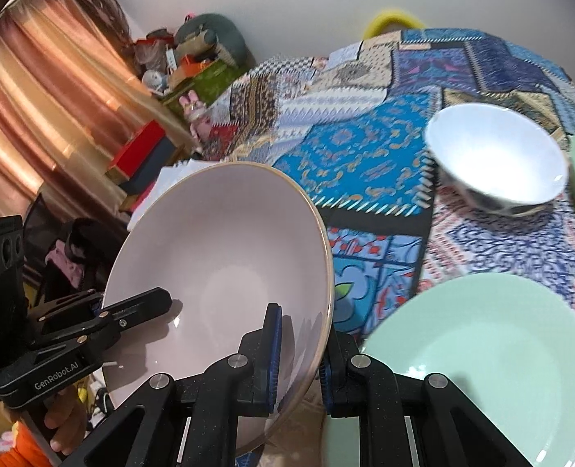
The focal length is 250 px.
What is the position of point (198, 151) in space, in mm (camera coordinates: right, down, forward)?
(-360, -337, 953)

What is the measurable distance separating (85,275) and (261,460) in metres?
1.32

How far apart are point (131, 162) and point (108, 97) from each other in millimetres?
915

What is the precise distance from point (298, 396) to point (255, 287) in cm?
8.1

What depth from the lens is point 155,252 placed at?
16.3 centimetres

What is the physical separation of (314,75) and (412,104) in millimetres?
514

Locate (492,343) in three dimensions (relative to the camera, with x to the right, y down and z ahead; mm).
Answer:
(132, 68, 111)

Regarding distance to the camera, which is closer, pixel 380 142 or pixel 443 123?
pixel 443 123

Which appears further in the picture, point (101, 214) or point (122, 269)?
point (101, 214)

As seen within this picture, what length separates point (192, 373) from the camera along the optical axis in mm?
131

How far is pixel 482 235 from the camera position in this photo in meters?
0.16

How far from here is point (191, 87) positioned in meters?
1.22

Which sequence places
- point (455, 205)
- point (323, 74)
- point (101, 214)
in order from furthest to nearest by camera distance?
point (101, 214) > point (323, 74) > point (455, 205)

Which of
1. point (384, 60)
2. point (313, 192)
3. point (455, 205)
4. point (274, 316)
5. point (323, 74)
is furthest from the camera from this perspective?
point (323, 74)

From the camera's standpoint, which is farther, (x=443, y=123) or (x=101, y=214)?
(x=101, y=214)

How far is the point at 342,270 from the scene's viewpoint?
0.699 ft

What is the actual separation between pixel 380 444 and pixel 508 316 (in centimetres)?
13.9

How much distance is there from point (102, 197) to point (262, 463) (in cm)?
163.7

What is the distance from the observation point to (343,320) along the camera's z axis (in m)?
0.19

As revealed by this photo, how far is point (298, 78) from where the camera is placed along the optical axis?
0.74 m

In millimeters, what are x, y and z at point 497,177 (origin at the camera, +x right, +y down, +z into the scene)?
(205, -60, 181)

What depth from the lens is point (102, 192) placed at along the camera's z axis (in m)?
1.24

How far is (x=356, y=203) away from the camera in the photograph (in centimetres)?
25.2
